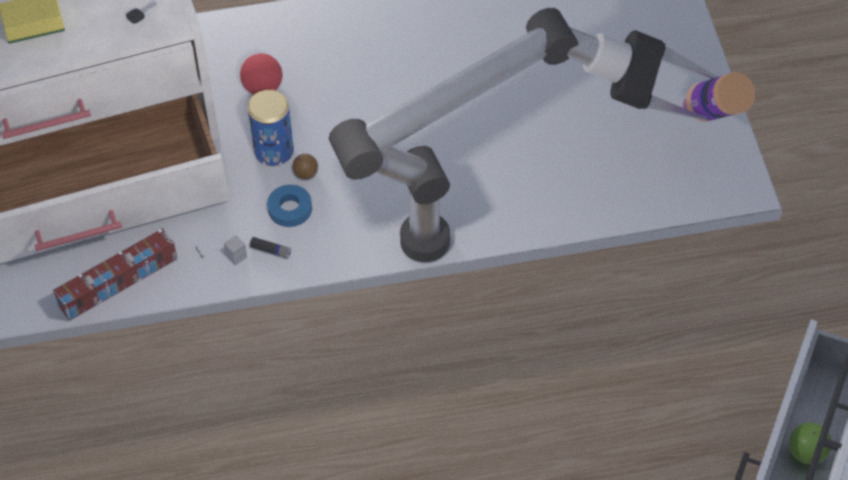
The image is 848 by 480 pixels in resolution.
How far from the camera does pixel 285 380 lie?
3536 mm

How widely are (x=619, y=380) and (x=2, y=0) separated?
1348mm

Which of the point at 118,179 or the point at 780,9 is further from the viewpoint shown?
the point at 780,9

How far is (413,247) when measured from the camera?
2.93 m

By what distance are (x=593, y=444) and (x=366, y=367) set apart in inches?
17.82

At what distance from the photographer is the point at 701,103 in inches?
115.89

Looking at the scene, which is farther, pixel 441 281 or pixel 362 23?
pixel 441 281

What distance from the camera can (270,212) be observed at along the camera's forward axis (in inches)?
117.61

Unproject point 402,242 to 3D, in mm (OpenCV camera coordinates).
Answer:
(-34, 4, 2938)

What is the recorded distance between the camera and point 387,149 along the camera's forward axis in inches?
107.46

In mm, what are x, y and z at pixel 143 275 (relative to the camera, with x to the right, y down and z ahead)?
(-438, 55, 2933)

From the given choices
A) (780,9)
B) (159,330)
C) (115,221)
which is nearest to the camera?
(115,221)

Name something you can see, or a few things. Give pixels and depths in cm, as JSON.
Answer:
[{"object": "battery", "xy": [270, 247], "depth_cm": 295.1}, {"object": "block", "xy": [235, 250], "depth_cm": 292.4}]

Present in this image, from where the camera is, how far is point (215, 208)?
3.02 m

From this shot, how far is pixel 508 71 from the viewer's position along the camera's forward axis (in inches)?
111.13

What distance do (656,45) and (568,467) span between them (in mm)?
881

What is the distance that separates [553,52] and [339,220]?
44.0 cm

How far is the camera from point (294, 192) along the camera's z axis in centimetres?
300.9
